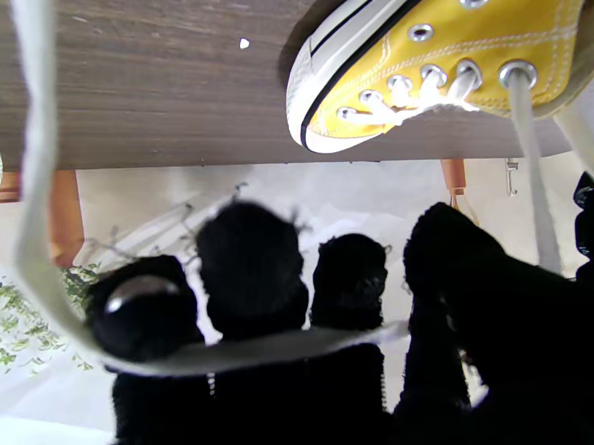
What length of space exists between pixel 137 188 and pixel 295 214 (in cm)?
20.9

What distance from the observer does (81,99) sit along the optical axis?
190 mm

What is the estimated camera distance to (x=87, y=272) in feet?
1.23

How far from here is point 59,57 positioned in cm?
14.9

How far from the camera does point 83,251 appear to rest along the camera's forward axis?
1.225ft

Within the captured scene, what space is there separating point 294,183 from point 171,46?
1.082 ft

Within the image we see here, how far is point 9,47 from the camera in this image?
0.14m

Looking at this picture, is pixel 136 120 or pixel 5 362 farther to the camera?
pixel 5 362

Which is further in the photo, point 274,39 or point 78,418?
point 78,418

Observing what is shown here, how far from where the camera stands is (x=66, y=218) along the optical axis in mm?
358

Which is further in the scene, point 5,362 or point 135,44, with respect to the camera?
point 5,362

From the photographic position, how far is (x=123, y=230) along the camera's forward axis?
394mm

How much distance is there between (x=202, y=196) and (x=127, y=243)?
0.335ft

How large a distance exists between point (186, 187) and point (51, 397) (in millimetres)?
260

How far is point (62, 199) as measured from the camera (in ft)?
1.15

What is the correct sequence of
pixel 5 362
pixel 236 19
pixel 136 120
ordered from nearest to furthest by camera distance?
pixel 236 19 → pixel 136 120 → pixel 5 362

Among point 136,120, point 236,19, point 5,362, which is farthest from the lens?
point 5,362

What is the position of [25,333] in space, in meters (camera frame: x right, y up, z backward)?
(-0.275, -0.112, -0.339)

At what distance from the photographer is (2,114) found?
19.3 cm

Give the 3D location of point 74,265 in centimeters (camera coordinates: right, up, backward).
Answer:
(-24.2, -4.7, -36.7)

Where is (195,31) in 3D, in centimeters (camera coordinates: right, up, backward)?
(-4.3, 8.1, -14.4)

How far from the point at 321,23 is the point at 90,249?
351 mm

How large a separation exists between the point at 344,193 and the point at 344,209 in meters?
0.03
